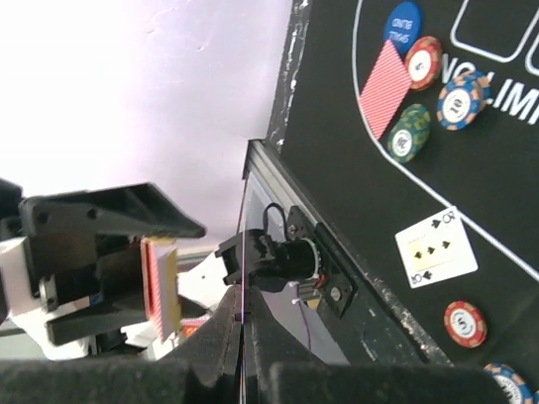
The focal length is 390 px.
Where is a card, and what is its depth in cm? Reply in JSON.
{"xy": [436, 250], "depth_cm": 38.8}
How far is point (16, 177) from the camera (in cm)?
68.4
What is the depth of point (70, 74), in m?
0.606
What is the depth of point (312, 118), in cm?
57.6
